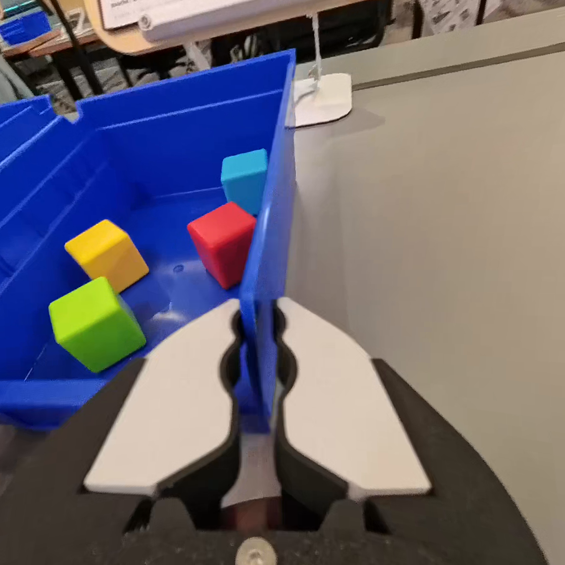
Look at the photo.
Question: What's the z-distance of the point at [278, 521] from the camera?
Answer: 14.0 cm

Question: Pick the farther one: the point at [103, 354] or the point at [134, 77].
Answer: the point at [134, 77]

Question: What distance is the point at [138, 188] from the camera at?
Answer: 38.3 cm

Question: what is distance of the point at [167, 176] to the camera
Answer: 37.2 cm

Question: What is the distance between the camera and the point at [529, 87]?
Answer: 41.4 cm

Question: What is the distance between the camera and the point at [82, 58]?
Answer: 134.3 cm

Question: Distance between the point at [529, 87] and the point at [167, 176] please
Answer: 40.0 cm

